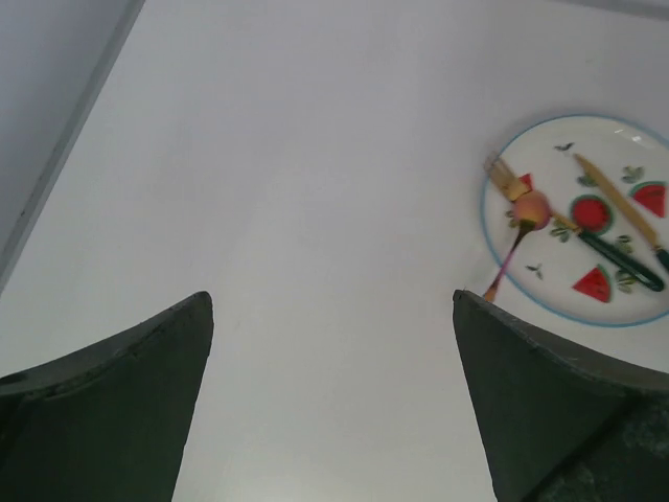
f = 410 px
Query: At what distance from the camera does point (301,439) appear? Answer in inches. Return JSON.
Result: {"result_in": 14.0}
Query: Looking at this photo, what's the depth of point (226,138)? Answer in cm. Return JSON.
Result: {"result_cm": 43.4}
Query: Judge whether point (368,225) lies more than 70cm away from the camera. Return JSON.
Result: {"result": false}
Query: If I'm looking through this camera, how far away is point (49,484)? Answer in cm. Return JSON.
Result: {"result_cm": 6.9}
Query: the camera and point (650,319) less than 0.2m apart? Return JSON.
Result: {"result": false}
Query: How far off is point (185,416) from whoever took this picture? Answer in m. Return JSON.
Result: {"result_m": 0.123}
